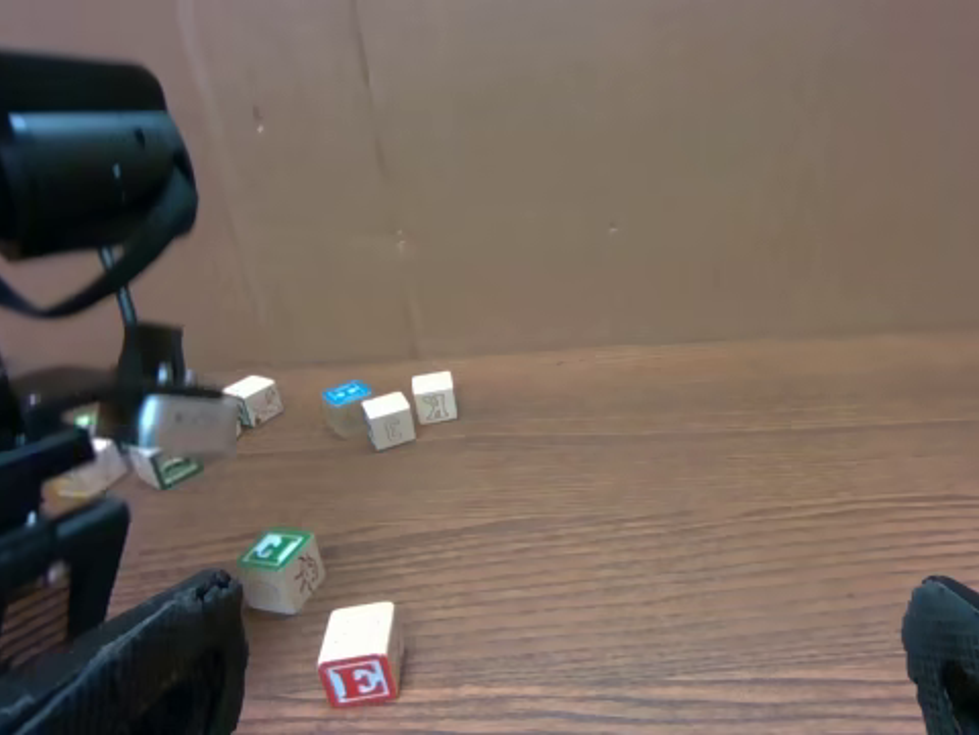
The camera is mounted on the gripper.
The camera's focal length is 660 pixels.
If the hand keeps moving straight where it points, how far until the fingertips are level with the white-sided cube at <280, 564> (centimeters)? It's 19.3 cm.
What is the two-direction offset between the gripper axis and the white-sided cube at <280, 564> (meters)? Move the gripper 0.160 m to the left and 0.163 m down.
